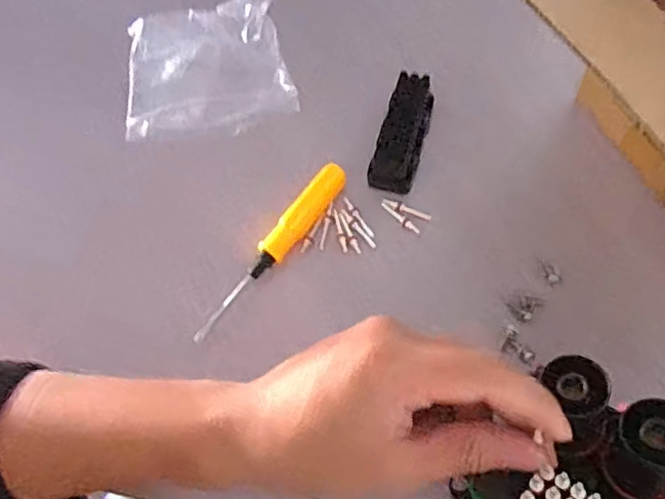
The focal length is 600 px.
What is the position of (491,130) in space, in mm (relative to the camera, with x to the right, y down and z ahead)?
(96, -70, 361)

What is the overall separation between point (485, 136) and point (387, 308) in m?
0.12

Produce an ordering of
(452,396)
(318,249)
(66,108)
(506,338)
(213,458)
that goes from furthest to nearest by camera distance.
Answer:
1. (66,108)
2. (318,249)
3. (506,338)
4. (213,458)
5. (452,396)

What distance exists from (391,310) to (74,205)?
542 millimetres

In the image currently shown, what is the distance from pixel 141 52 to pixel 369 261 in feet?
0.67

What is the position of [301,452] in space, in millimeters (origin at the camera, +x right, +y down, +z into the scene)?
(-11, 77, 226)

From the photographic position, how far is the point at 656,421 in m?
0.22

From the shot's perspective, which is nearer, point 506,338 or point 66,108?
point 506,338

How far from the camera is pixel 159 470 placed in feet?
0.81

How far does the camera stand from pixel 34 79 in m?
0.66

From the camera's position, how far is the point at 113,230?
800 millimetres

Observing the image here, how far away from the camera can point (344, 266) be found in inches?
13.60

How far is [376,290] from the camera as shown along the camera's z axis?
0.34 m

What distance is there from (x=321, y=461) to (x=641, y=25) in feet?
0.83

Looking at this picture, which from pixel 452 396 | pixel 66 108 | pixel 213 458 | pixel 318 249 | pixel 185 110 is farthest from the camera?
pixel 66 108

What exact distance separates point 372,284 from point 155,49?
0.21m

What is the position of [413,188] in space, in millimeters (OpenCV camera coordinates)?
(50, -36, 364)

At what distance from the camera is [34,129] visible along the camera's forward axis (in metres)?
0.68

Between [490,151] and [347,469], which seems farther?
[490,151]

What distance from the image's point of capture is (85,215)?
30.21 inches

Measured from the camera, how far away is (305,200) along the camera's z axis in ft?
1.15

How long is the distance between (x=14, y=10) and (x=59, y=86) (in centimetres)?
8.8

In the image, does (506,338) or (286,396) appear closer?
(286,396)
